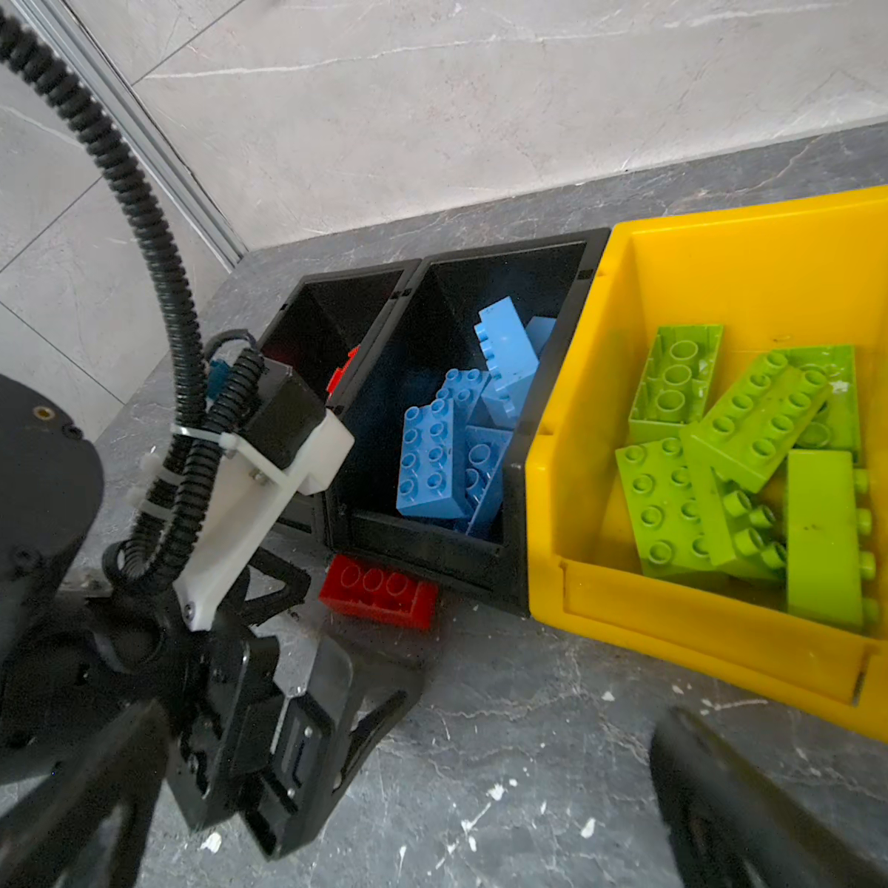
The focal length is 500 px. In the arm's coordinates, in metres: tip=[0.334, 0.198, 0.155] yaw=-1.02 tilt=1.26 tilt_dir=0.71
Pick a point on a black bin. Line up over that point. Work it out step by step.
Black bin: pixel (542, 272)
Going straight down, the gripper lands at: (572, 830)
Error right in the image: about 0.052 m (measured in the arm's xy plane; from this camera angle, the point appears left of the landing spot)
Error up in the image: about 0.225 m
Image right, in the arm's axes = (cos(yaw), sin(yaw)) = (cos(-1.02), sin(-1.02)) = (0.523, -0.852)
Image up, in the arm's axes = (-sin(yaw), cos(yaw)) = (0.852, 0.523)
Move = error right * image right + error up * image up = 0.052 * (0.523, -0.852) + 0.225 * (0.852, 0.523) = (0.219, 0.073) m
Target = tip + move = (0.334, 0.198) + (0.219, 0.073) = (0.553, 0.271) m
Length of the move = sqrt(0.219^2 + 0.073^2) = 0.231 m
Lined up before moving (within 0.02 m)? 0.231 >= 0.02, so no
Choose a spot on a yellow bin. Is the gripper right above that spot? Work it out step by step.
Yellow bin: pixel (843, 266)
Going straight down, the gripper lands at: (572, 830)
Error right in the image: about 0.169 m
Error up in the image: about 0.171 m
Image right, in the arm's axes = (cos(yaw), sin(yaw)) = (cos(-1.02), sin(-1.02)) = (0.523, -0.852)
Image up, in the arm's axes = (-sin(yaw), cos(yaw)) = (0.852, 0.523)
Move = error right * image right + error up * image up = 0.169 * (0.523, -0.852) + 0.171 * (0.852, 0.523) = (0.234, -0.055) m
Target = tip + move = (0.334, 0.198) + (0.234, -0.055) = (0.568, 0.143) m
Length of the move = sqrt(0.234^2 + (-0.055)^2) = 0.240 m
Lined up (within 0.02 m)? 0.240 >= 0.02, so no
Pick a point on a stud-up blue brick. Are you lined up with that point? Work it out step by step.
Stud-up blue brick: pixel (434, 473)
Going straight down, the gripper lands at: (572, 830)
Error right in the image: about -0.028 m
Error up in the image: about 0.134 m
Image right, in the arm's axes = (cos(yaw), sin(yaw)) = (cos(-1.02), sin(-1.02)) = (0.523, -0.852)
Image up, in the arm's axes = (-sin(yaw), cos(yaw)) = (0.852, 0.523)
Move = error right * image right + error up * image up = -0.028 * (0.523, -0.852) + 0.134 * (0.852, 0.523) = (0.100, 0.094) m
Target = tip + move = (0.334, 0.198) + (0.100, 0.094) = (0.434, 0.292) m
Length of the move = sqrt(0.100^2 + 0.094^2) = 0.137 m
Lined up (within 0.02 m)? 0.137 >= 0.02, so no
